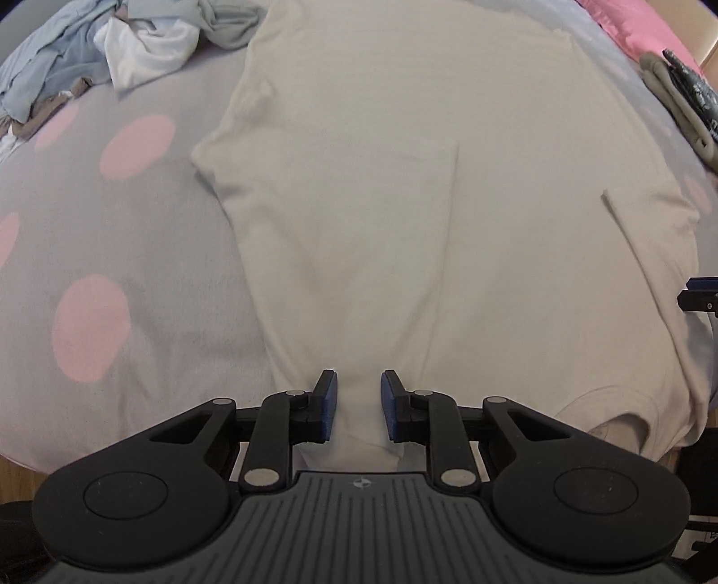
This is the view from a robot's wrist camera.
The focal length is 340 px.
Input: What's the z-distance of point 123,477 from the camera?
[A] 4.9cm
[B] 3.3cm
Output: A
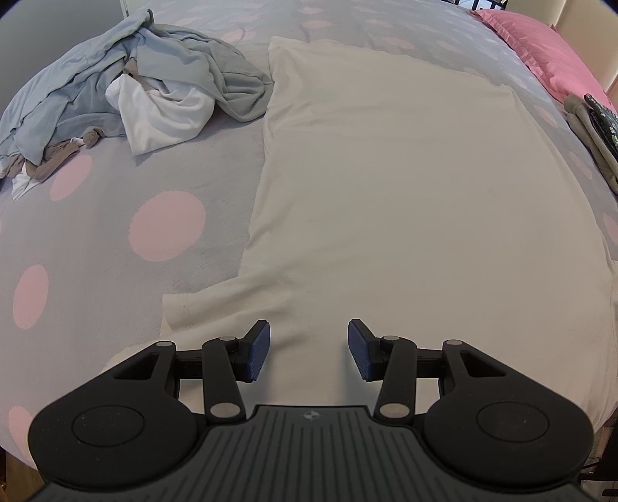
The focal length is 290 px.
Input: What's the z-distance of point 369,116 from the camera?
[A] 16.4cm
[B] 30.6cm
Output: B
